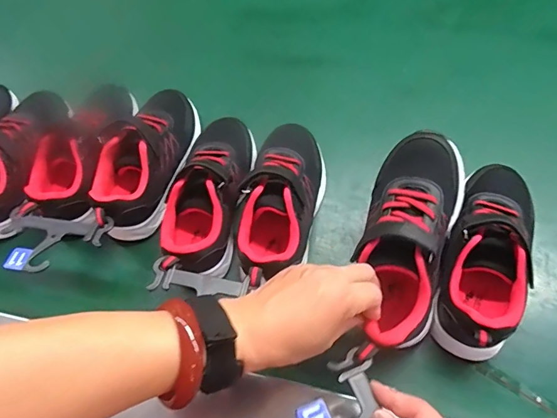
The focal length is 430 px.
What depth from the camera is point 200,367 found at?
0.901 feet

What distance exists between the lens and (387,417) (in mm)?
304

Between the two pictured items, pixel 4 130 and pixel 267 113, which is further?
pixel 267 113

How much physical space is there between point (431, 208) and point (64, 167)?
15.74 inches

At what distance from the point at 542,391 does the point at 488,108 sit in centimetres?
36.1

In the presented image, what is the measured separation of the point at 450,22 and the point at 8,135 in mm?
611

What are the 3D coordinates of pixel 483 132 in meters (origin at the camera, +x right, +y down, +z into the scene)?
(0.270, -0.100, 0.561)

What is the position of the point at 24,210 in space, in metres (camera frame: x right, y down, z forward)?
(-0.256, 0.002, 0.431)

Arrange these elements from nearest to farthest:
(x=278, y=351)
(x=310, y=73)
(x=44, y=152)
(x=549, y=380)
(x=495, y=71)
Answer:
1. (x=278, y=351)
2. (x=549, y=380)
3. (x=44, y=152)
4. (x=495, y=71)
5. (x=310, y=73)

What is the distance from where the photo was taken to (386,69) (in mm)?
627

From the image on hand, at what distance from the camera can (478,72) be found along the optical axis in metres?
0.593

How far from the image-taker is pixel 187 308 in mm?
294

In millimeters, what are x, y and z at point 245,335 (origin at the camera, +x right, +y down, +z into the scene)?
(-23, 87, 292)

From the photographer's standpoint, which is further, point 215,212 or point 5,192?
point 5,192

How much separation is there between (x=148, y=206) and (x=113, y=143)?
3.04 inches

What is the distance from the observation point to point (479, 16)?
2.044 feet

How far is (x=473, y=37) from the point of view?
0.611 metres

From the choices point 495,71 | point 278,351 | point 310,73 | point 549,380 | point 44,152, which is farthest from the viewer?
point 310,73

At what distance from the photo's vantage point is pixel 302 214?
0.415m

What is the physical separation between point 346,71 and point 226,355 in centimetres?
49.5

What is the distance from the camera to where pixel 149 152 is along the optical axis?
45.7 cm

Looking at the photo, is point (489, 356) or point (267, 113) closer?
point (489, 356)

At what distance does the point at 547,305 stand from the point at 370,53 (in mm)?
416
